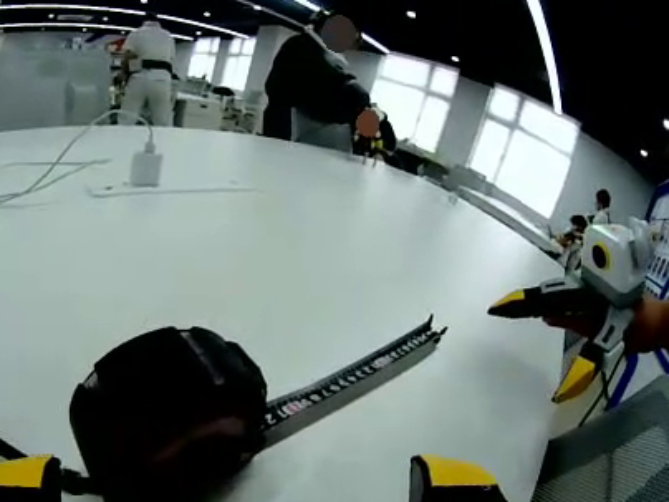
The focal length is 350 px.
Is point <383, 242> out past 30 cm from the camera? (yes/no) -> yes
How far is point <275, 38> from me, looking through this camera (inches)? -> 217.1 in
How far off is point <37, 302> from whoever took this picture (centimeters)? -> 19.5 cm
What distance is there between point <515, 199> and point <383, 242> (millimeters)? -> 4936 mm
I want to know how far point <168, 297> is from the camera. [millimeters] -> 266 mm
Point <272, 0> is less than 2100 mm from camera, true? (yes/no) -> no
